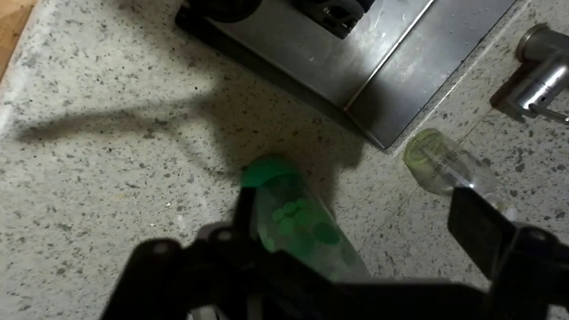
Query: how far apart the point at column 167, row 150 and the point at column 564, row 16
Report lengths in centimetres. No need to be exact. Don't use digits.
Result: Sixty-one centimetres.
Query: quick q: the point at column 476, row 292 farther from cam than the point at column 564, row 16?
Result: No.
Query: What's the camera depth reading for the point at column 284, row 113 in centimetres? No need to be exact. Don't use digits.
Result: Forty-four centimetres.
